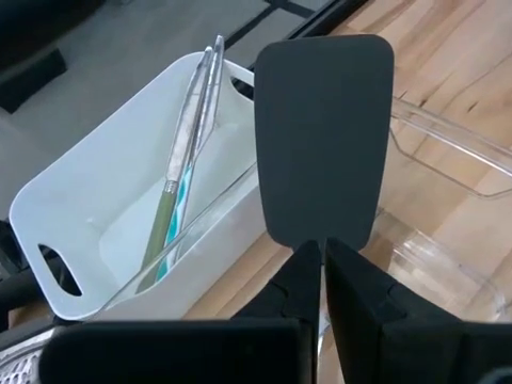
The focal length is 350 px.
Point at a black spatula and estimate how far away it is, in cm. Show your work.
Position in the image: (322, 75)
Opposite edges: (324, 37), (324, 238)
Apparent span = 238 − 37 = 201 px
Real span ≈ 10.8 cm
Distance from the camera = focal length × real span ÷ apparent span = 350 × 10.8 ÷ 201 = 18.8 cm
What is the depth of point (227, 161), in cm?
32.1
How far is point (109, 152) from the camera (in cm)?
28.3
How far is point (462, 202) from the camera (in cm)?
25.2
